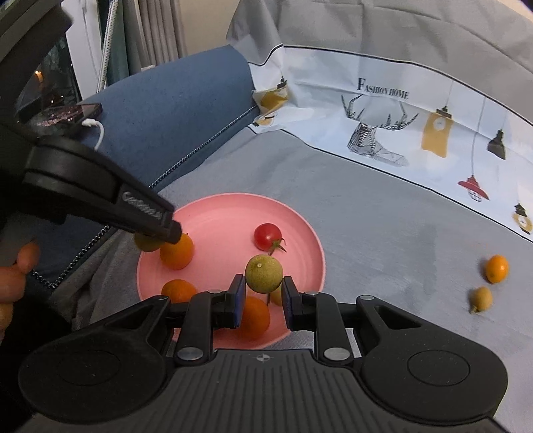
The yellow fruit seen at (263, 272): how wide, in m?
0.020 metres

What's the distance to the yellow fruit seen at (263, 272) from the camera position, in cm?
12.9 centimetres

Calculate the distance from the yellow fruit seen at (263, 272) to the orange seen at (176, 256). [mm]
148 millimetres

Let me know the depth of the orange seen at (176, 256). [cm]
24.6 centimetres

